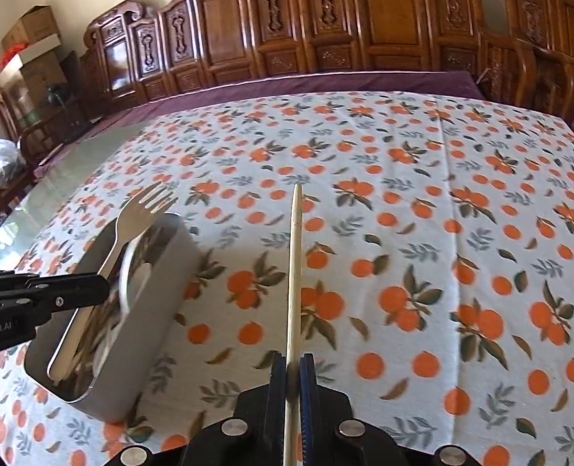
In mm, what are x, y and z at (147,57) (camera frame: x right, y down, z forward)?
(-714, -952, 1402)

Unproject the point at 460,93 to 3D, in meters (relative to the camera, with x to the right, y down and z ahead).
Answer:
(0.518, -0.450, 0.825)

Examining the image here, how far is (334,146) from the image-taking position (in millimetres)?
455

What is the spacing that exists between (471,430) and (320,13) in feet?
4.444

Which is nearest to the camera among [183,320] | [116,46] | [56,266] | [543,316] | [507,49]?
[543,316]

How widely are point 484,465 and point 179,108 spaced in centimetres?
137.5

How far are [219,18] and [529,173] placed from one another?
4.509ft

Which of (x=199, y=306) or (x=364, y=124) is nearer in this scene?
(x=199, y=306)

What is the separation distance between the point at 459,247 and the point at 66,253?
531 millimetres

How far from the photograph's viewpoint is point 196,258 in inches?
12.67

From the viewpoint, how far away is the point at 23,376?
265 mm

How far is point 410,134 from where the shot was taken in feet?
1.486

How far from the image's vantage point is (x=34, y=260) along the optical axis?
443mm

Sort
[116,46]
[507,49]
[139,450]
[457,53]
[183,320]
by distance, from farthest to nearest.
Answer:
[116,46] > [457,53] > [507,49] > [183,320] > [139,450]

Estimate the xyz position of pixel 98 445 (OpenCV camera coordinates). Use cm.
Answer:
(-16.6, 17.4, 19.7)

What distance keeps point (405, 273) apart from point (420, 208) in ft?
0.305

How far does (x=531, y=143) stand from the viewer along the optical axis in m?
0.399

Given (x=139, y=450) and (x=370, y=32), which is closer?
(x=139, y=450)

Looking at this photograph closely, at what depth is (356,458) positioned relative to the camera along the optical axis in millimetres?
63

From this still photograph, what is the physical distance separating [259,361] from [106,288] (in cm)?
12.8

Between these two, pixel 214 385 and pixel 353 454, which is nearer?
pixel 353 454

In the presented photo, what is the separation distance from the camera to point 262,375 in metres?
0.226

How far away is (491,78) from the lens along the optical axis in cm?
79.1
